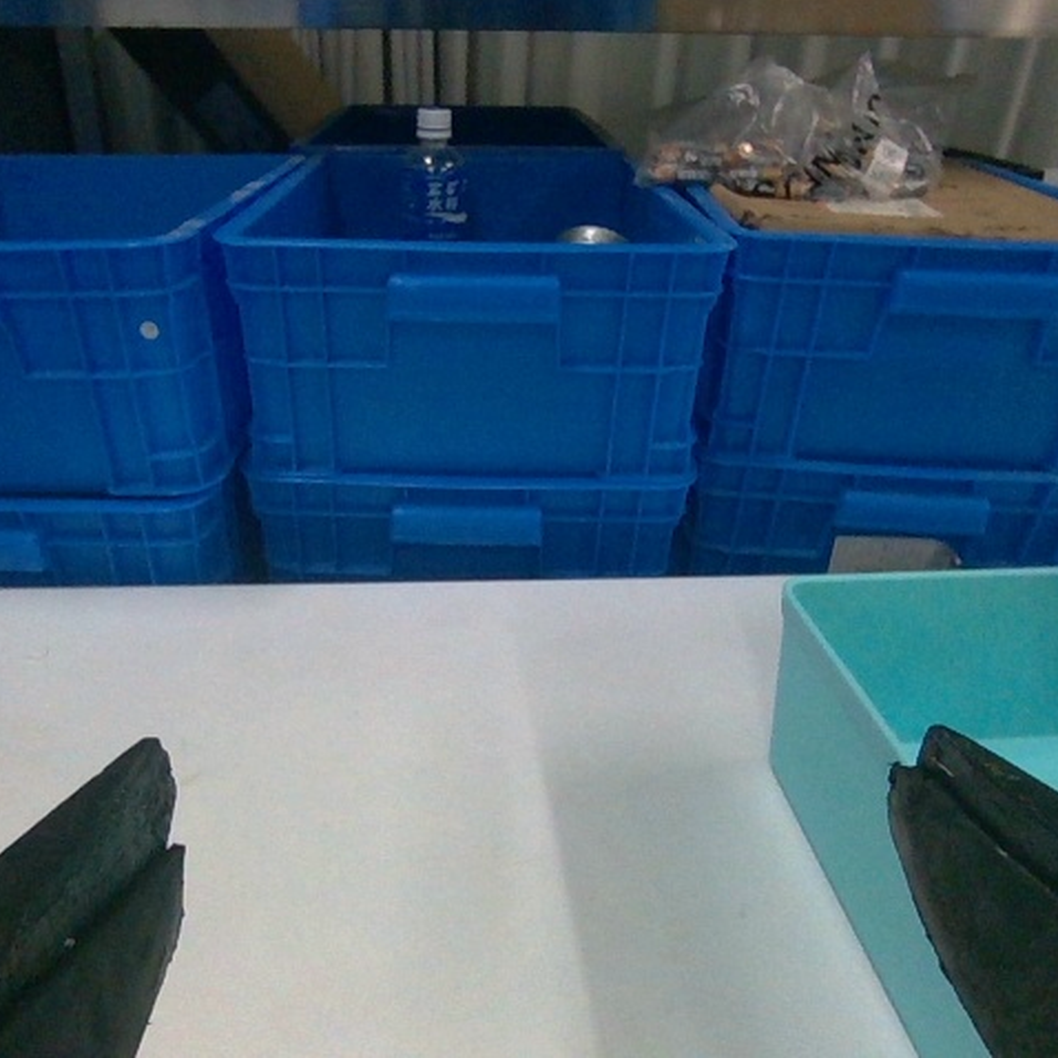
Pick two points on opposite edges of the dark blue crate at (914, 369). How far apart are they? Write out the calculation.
Actual size ≈ 15.5 cm
Edges: (906, 462), (926, 240)
Size in pixels = √((926 − 906)² + (462 − 240)²) = 223 px
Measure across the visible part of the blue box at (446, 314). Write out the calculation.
Actual size ≈ 28.8 cm
Edges: (242, 314), (707, 314)
Size in pixels = 707 − 242 = 465 px
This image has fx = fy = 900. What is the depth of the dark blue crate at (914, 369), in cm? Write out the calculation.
Distance = focal length × actual size / size in pixels = 900 × 15.5 / 223 = 62.6 cm
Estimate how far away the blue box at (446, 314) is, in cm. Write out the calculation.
Distance = focal length × actual size / size in pixels = 900 × 28.8 / 465 = 55.7 cm
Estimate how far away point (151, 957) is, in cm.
9.6
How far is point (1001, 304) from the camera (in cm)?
56.5
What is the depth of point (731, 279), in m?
0.591
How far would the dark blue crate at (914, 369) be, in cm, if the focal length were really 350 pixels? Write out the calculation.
Distance = focal length × actual size / size in pixels = 350 × 15.5 / 223 = 24.3 cm
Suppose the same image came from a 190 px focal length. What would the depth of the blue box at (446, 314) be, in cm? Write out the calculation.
Distance = focal length × actual size / size in pixels = 190 × 28.8 / 465 = 11.8 cm
